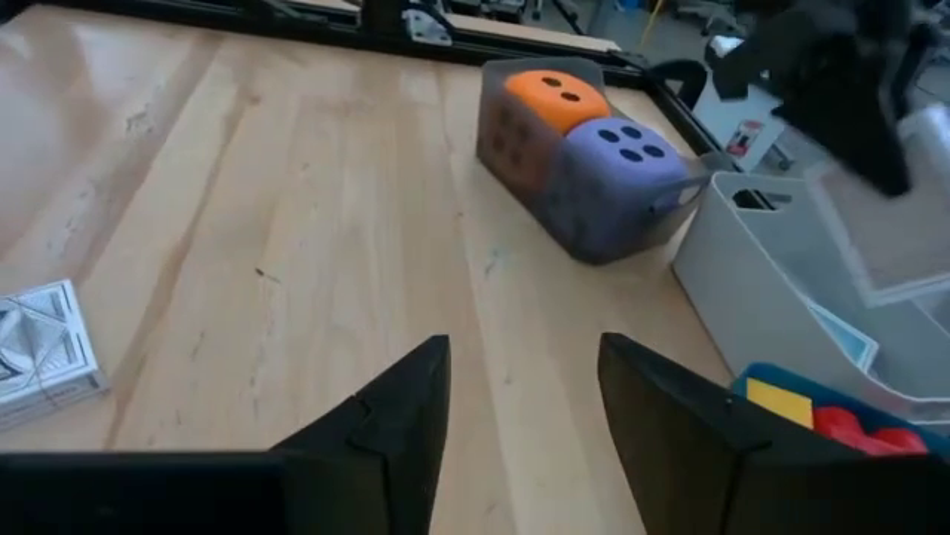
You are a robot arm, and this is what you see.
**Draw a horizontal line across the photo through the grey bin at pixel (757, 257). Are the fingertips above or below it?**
The fingertips appear below the grey bin at pixel (757, 257) in the photo.

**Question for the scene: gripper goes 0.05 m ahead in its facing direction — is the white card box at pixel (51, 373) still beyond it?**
Yes.

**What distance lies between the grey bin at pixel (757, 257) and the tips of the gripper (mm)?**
roughly 257 mm

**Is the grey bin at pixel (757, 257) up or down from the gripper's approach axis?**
It's down in the gripper's frame.

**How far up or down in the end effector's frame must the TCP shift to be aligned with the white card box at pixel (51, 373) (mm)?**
Move the gripper 66 mm down.

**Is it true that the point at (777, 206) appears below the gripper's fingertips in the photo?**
No.

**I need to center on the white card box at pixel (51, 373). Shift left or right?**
Left for the white card box at pixel (51, 373).

